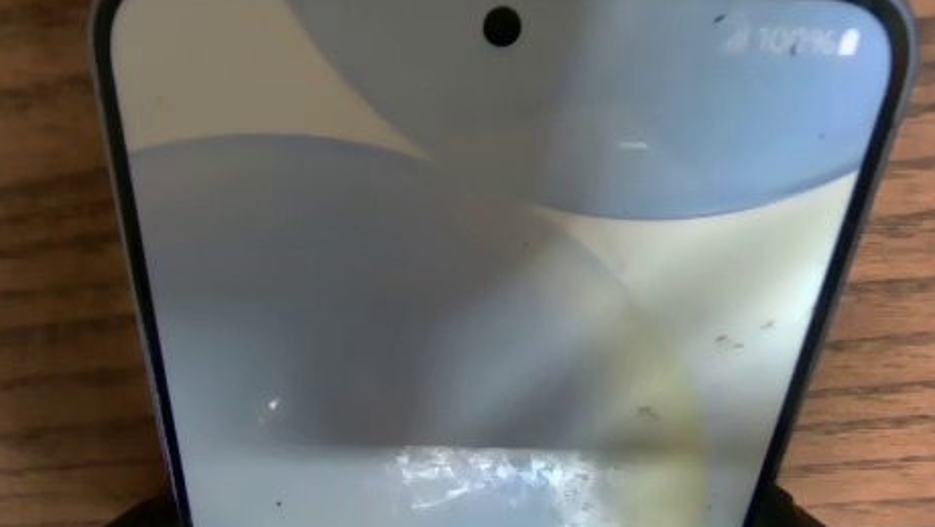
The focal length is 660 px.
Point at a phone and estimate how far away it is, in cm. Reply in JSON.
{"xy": [496, 173], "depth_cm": 6.2}
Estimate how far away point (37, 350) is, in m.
0.084
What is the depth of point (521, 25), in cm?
5.6
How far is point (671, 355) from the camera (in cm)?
7.1
